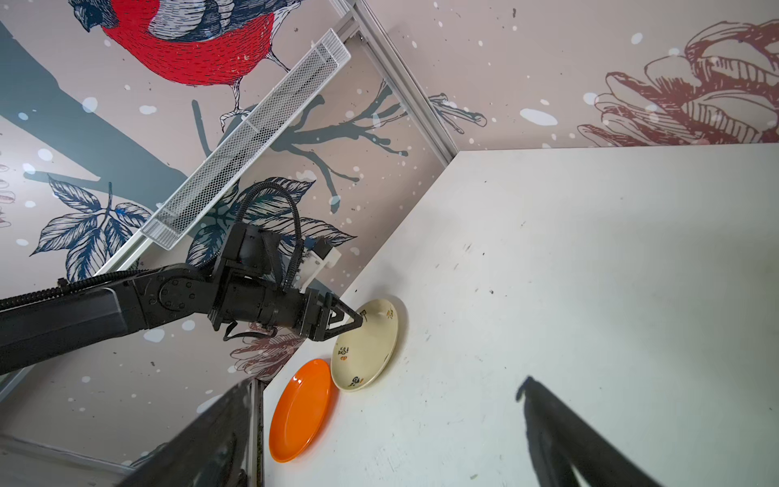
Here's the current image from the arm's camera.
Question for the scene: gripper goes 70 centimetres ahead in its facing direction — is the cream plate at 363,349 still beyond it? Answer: nope
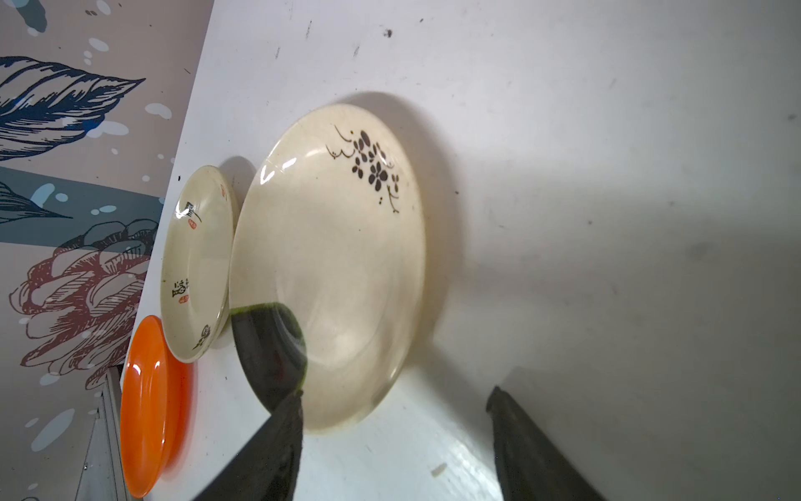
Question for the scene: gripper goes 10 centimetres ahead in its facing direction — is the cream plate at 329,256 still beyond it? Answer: nope
